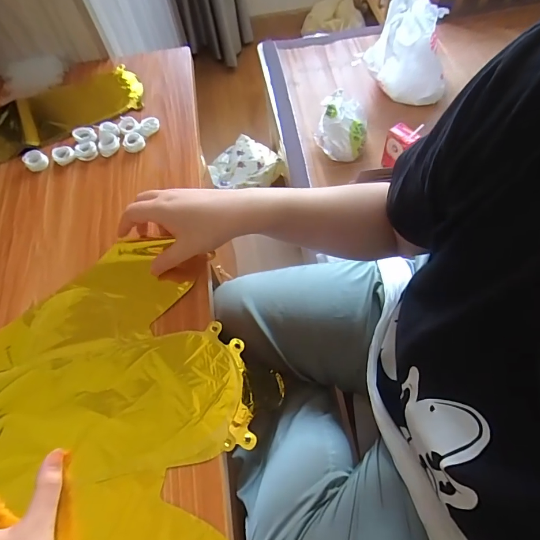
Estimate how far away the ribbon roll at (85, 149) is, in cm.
51.9
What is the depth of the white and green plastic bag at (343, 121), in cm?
92.0
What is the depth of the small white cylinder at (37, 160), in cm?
51.5
